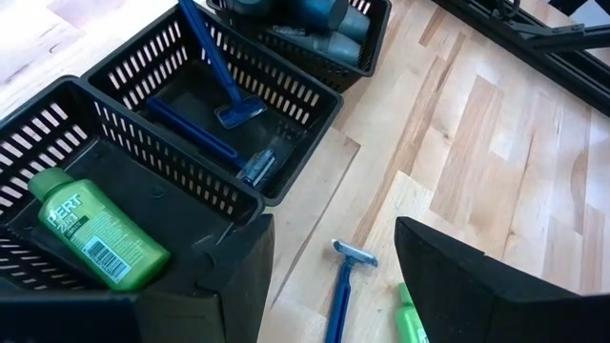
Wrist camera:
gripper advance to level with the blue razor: 10.8 centimeters
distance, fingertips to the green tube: 17.0 centimeters
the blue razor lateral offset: right: 1.6 centimeters
